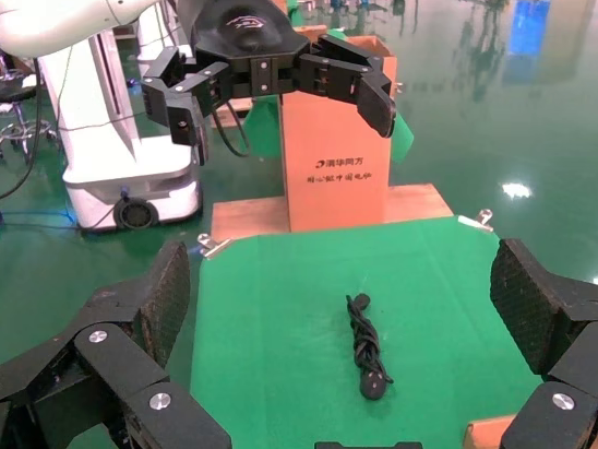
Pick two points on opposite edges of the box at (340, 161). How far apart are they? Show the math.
Physical span: about 21.4 cm
Edges: (284, 161), (390, 161)
Span in pixels = 390 - 284 = 106 px
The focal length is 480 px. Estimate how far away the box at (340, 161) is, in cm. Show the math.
Depth = focal length * physical span / span in pixels = 480 * 21.4 / 106 = 96.9 cm
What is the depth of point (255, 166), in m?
1.340
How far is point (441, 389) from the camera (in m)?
0.659
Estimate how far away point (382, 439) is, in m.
0.599
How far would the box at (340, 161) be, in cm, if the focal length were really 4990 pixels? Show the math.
Depth = focal length * physical span / span in pixels = 4990 * 21.4 / 106 = 1007.4 cm
